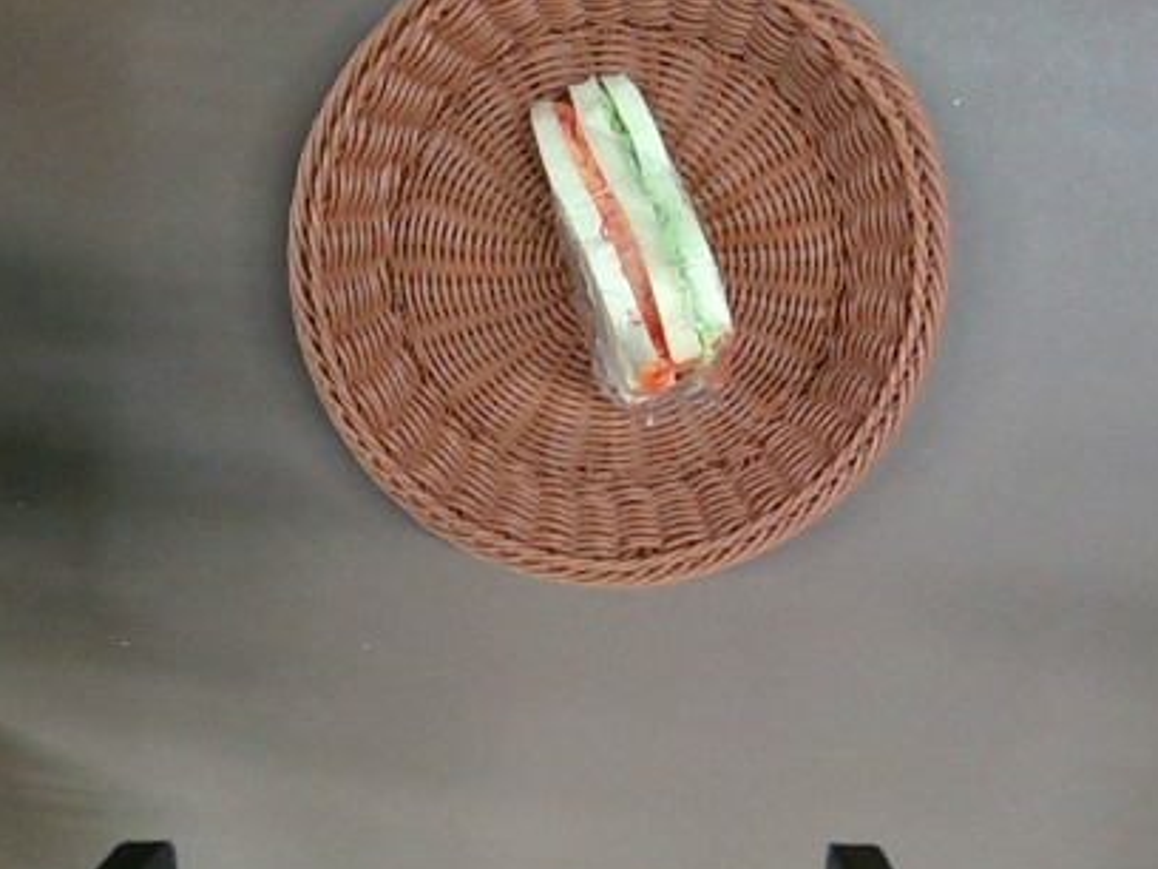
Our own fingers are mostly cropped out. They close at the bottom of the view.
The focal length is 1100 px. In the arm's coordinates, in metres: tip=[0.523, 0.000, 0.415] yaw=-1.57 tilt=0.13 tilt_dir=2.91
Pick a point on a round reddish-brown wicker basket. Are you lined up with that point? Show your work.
Round reddish-brown wicker basket: at (429, 279)
Spot straight below the gripper: (585, 384)
Offset right in the picture ≈ -0.074 m
Offset up in the picture ≈ 0.053 m
Picture right, in the arm's axes = (cos(yaw), sin(yaw)) = (cos(-1.57), sin(-1.57)) = (0.001, -1.000)
Picture up, in the arm's axes = (-sin(yaw), cos(yaw)) = (1.000, 0.001)
Move = offset right × picture right + offset up × picture up = -0.074 × (0.001, -1.000) + 0.053 × (1.000, 0.001) = (0.053, 0.074) m
Target = tip + move = (0.523, 0.000) + (0.053, 0.074) = (0.576, 0.074) m
Length of the move = √(0.053² + 0.074²) = 0.091 m
Lined up (within 0.02 m)? 0.091 ≥ 0.02, so no
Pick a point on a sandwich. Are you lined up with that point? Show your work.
Sandwich: at (631, 225)
Spot straight below the gripper: (585, 384)
Offset right in the picture ≈ 0.022 m
Offset up in the picture ≈ 0.079 m
Picture right, in the arm's axes = (cos(yaw), sin(yaw)) = (cos(-1.57), sin(-1.57)) = (0.001, -1.000)
Picture up, in the arm's axes = (-sin(yaw), cos(yaw)) = (1.000, 0.001)
Move = offset right × picture right + offset up × picture up = 0.022 × (0.001, -1.000) + 0.079 × (1.000, 0.001) = (0.079, -0.022) m
Target = tip + move = (0.523, 0.000) + (0.079, -0.022) = (0.602, -0.022) m
Length of the move = √(0.079² + (-0.022)²) = 0.082 m
Lined up (within 0.02 m)? 0.082 ≥ 0.02, so no
